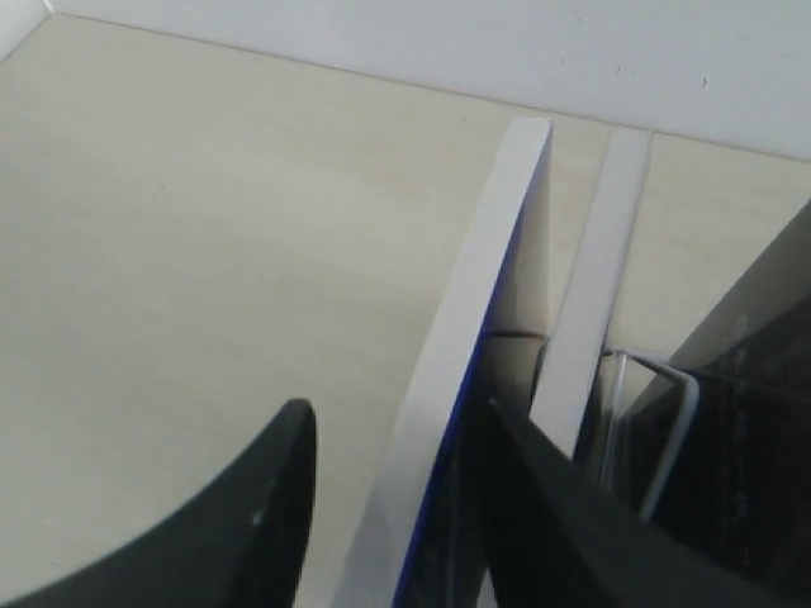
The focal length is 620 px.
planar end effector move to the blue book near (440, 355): 0.4 inches to the right, 0.2 inches up
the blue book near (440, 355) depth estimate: 5.7 inches
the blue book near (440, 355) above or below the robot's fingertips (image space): above
